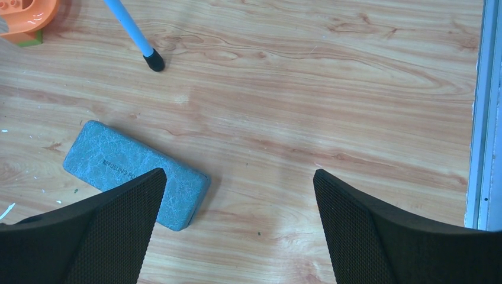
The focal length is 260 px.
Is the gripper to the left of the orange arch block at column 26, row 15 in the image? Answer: no
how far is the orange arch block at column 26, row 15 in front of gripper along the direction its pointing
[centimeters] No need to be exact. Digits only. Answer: 25
